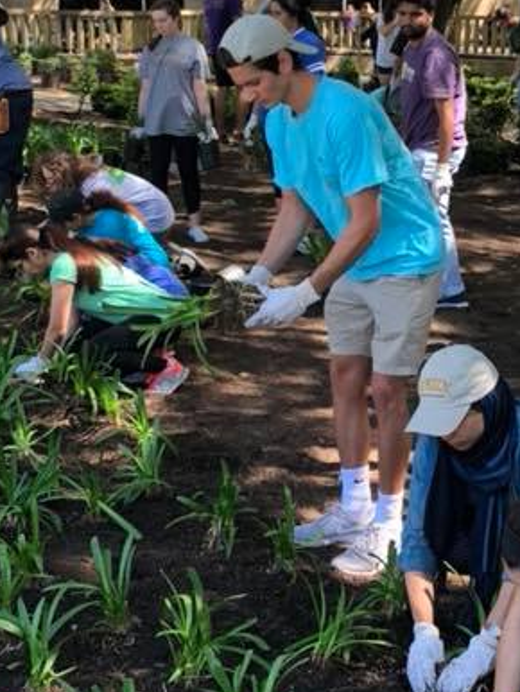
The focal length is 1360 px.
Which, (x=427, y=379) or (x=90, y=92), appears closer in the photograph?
(x=427, y=379)

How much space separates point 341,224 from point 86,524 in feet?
4.16

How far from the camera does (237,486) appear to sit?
4.67m

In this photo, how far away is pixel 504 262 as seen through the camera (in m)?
8.54

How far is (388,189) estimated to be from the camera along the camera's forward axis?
4070mm

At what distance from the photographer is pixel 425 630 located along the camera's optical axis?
11.2 ft

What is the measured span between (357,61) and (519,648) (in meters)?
18.7

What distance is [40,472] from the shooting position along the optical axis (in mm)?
4376

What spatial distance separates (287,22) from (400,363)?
12.2ft

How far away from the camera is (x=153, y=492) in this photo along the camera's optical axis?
468 cm

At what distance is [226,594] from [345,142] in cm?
135

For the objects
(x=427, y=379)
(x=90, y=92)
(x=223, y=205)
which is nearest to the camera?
(x=427, y=379)

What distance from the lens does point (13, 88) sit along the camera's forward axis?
7623mm

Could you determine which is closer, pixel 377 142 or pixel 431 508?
pixel 431 508

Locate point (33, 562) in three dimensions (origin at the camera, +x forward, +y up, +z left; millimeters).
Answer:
(3984, -617, 645)

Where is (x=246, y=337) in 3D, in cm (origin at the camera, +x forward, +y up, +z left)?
(666, 4, 6)

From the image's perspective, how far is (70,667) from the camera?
3.55 m

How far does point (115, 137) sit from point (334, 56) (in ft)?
37.3

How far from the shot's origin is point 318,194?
4.18m

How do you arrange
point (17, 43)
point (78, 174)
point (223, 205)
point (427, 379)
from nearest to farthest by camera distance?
point (427, 379)
point (78, 174)
point (223, 205)
point (17, 43)

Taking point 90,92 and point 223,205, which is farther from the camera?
point 90,92

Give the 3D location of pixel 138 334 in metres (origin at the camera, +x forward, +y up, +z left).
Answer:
(5.60, 0.05, 0.49)

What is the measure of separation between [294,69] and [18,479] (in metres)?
1.60
